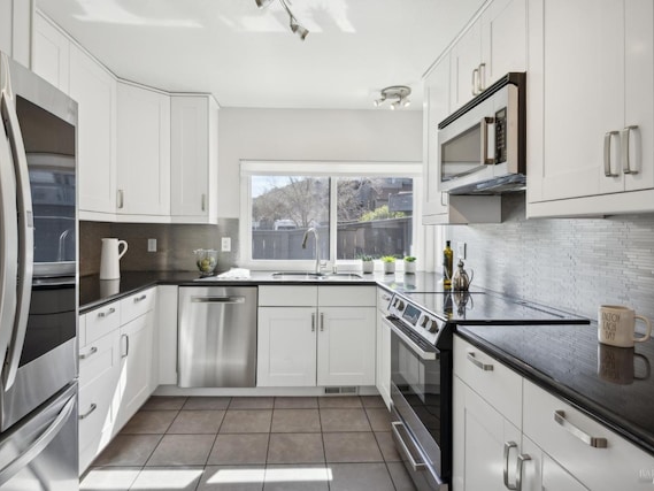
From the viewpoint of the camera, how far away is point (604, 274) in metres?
1.66

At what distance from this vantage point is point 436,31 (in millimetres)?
2274

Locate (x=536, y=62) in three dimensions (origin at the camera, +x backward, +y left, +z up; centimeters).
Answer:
(-155, -80, 70)

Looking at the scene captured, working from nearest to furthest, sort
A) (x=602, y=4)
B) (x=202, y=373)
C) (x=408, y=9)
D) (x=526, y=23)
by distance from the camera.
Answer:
(x=602, y=4), (x=526, y=23), (x=408, y=9), (x=202, y=373)

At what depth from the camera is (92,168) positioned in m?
2.58

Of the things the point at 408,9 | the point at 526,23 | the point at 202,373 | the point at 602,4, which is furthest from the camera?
the point at 202,373

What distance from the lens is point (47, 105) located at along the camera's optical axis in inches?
46.1

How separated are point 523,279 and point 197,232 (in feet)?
8.61

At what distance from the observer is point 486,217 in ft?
8.03

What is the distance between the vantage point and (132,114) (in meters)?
3.03

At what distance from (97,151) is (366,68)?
6.30 feet

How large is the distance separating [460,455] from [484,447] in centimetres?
23

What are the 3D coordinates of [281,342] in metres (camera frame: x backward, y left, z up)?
(-3.03, 0.35, -0.74)

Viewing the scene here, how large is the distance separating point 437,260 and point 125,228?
2824mm

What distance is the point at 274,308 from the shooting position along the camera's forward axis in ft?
9.87

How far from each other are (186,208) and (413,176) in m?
2.08

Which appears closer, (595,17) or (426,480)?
(595,17)

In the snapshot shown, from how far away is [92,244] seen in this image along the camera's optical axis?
313 cm

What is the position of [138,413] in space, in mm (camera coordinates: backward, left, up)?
(-2742, 1322, -1176)

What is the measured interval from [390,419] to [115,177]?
103 inches

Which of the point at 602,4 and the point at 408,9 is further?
the point at 408,9

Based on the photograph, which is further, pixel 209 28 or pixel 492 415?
pixel 209 28

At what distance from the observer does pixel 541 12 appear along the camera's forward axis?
1515mm
